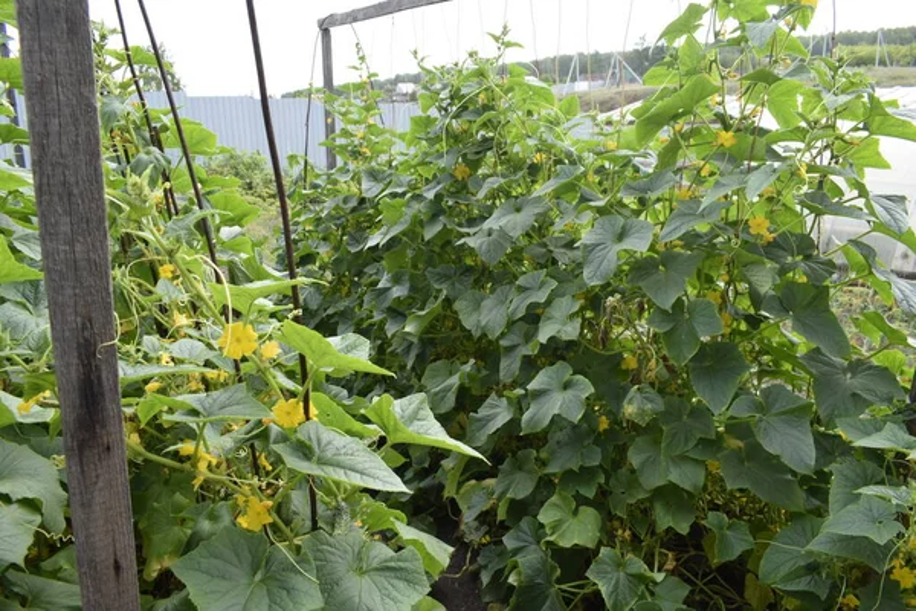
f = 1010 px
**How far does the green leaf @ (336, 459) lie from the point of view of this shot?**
105.1 centimetres

